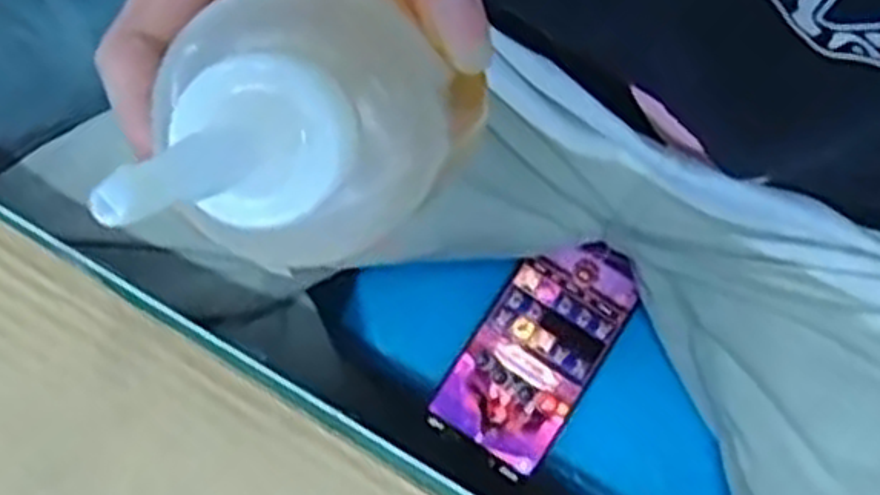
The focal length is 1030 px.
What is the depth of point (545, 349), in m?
0.617
